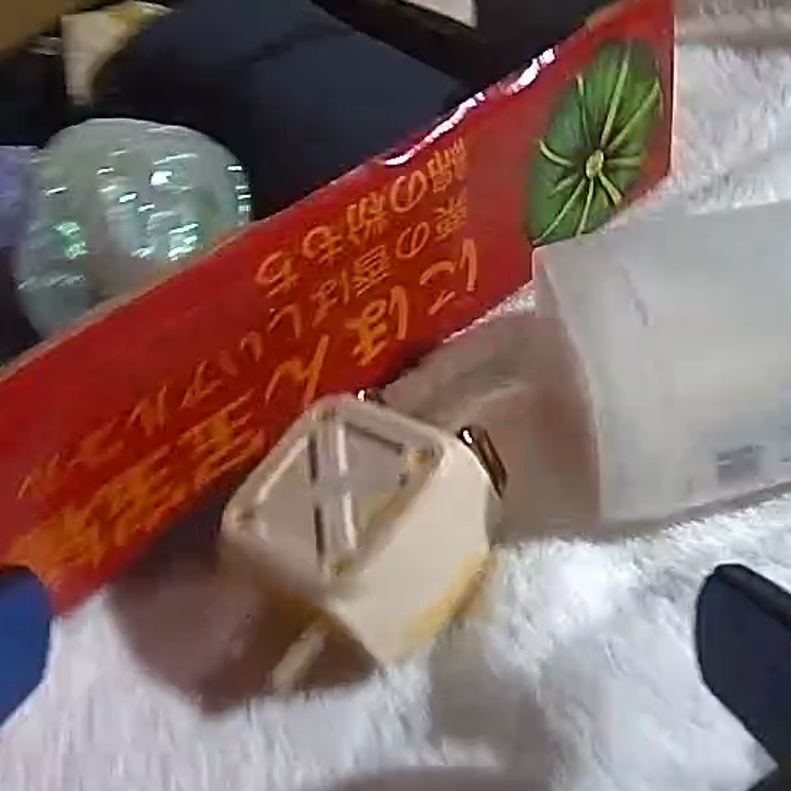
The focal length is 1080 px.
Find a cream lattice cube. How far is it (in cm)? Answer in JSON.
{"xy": [357, 559], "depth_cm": 19.1}
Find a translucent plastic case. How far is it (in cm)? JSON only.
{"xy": [733, 357], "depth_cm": 20.2}
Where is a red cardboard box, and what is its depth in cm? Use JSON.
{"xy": [241, 342], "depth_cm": 21.7}
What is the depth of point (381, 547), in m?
0.192
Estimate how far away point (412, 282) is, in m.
0.245
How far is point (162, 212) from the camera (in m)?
0.232
